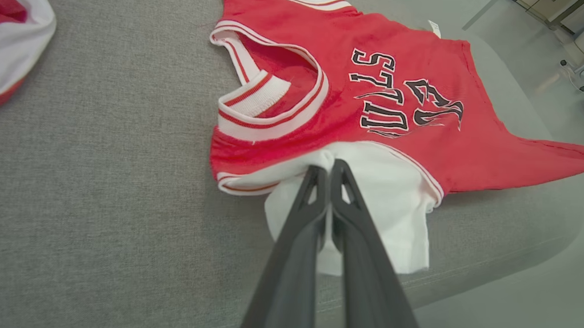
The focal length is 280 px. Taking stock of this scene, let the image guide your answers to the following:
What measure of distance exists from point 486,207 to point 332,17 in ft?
0.95

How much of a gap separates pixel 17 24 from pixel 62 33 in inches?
1.08

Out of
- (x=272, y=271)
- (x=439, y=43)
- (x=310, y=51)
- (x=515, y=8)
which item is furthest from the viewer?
(x=515, y=8)

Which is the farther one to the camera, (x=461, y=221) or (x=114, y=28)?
(x=461, y=221)

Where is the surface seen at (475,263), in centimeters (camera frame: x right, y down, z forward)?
(20.7, 11.3, 29.8)

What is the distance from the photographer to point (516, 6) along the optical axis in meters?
2.69

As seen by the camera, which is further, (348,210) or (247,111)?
(247,111)

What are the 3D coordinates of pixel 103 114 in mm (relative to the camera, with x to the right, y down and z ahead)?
(-116, -31, 180)

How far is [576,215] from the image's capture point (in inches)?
16.84

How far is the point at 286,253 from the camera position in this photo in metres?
0.07

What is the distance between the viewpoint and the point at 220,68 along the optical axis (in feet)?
0.73

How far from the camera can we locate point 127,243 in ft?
0.55

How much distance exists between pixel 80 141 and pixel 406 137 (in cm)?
25.4

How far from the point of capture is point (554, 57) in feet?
8.07

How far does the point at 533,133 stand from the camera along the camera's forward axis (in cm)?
46.8

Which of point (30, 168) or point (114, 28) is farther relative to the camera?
point (114, 28)

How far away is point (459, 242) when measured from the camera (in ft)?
0.94

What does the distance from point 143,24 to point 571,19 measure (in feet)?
14.23

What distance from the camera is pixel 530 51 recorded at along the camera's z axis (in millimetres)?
2277

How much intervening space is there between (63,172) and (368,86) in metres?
0.25

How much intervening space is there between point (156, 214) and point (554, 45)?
4.04 meters

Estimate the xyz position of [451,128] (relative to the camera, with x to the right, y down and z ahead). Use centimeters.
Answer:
(19.0, -4.2, 31.3)

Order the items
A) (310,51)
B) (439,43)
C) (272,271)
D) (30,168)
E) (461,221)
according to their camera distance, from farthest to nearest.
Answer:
1. (439,43)
2. (461,221)
3. (310,51)
4. (30,168)
5. (272,271)
